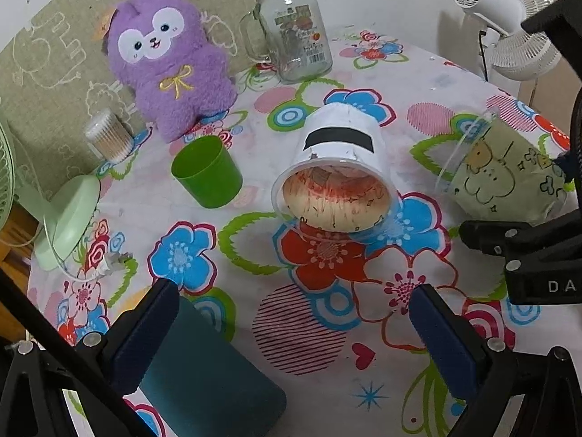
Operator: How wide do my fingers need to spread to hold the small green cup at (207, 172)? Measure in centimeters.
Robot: 4.8 cm
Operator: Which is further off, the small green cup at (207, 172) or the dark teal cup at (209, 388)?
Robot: the small green cup
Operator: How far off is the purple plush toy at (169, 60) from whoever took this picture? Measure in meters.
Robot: 0.273 m
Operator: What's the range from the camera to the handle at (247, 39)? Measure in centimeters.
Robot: 37.5 cm
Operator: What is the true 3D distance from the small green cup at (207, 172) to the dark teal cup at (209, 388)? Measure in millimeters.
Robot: 158 mm
